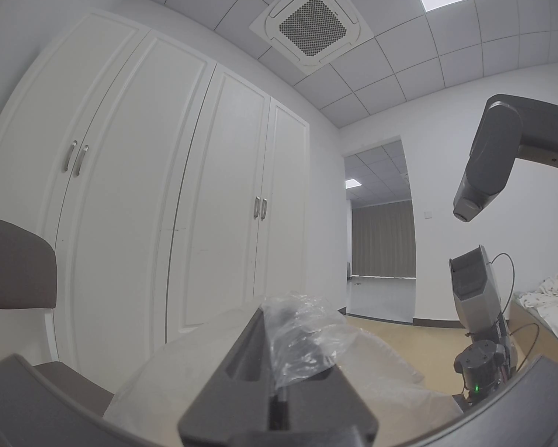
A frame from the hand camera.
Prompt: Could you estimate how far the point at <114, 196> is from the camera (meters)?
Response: 0.512

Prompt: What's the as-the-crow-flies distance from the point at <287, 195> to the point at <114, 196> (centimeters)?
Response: 84.5

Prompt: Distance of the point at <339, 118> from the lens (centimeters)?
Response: 273.2

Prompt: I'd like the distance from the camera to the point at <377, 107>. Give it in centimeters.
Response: 231.8

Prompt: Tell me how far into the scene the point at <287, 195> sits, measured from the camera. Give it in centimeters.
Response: 110.1

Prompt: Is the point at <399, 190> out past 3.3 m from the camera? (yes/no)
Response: yes

